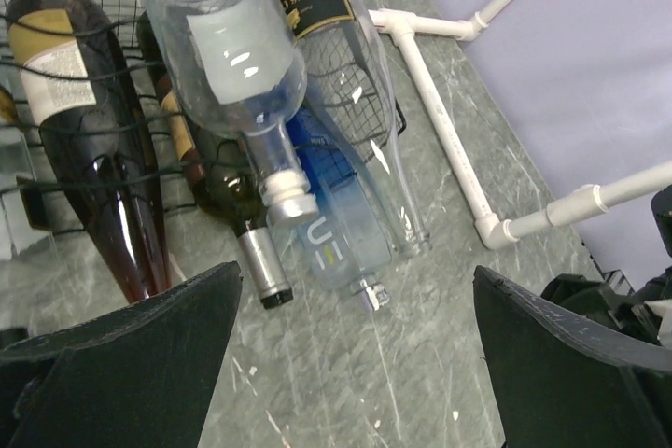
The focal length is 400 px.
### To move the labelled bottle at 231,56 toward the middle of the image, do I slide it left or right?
right

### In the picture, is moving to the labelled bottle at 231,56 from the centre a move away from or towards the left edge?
towards

